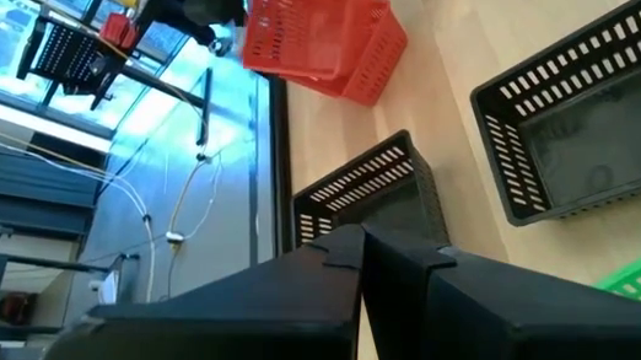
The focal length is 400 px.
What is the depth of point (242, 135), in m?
2.78
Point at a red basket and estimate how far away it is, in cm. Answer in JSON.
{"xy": [306, 22], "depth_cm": 46.1}
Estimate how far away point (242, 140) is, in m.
2.75
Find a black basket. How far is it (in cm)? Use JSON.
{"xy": [596, 114], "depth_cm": 28.1}
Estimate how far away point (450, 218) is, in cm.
34.8
